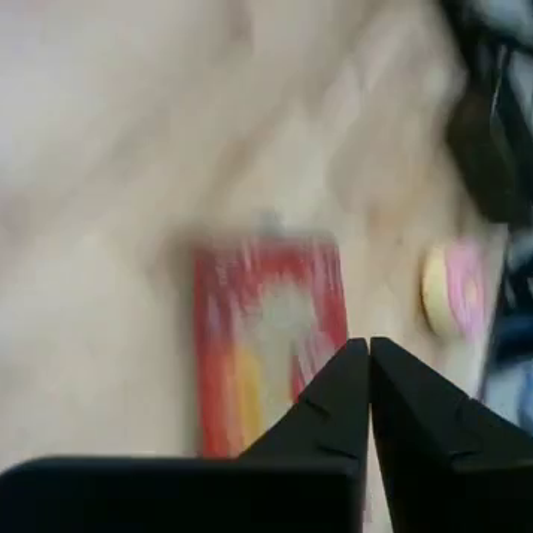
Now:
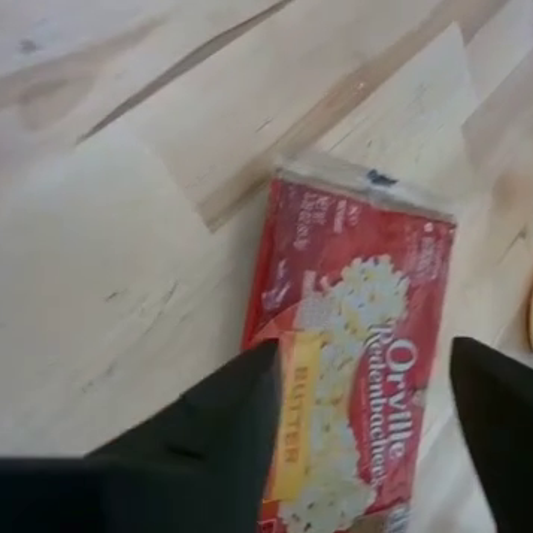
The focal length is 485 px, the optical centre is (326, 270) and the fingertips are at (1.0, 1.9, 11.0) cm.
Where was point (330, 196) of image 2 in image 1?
[237, 250]
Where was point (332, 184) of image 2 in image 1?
[236, 244]
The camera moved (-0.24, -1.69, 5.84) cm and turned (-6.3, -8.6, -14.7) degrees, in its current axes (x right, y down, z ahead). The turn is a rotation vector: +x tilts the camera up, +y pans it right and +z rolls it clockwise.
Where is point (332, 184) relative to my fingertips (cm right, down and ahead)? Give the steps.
Same point in image 1: (236, 244)
Lens distortion: small, but the point shifts too little to triangulate reliably
Depth by eye ~ 18.4 cm
Right of the camera = (x - centre x) * depth / focal length = (332 - 326) * 18.4 / 485 = 0.2 cm
Down from the camera = (y - centre y) * depth / focal length = (184 - 270) * 18.4 / 485 = -3.3 cm
From the fingertips = (right, down, depth) - fingertips = (0.2, -3.3, 18.4) - (1.0, 1.9, 11.0) = (-0.8, -5.2, 7.4) cm
Between the fingers? no
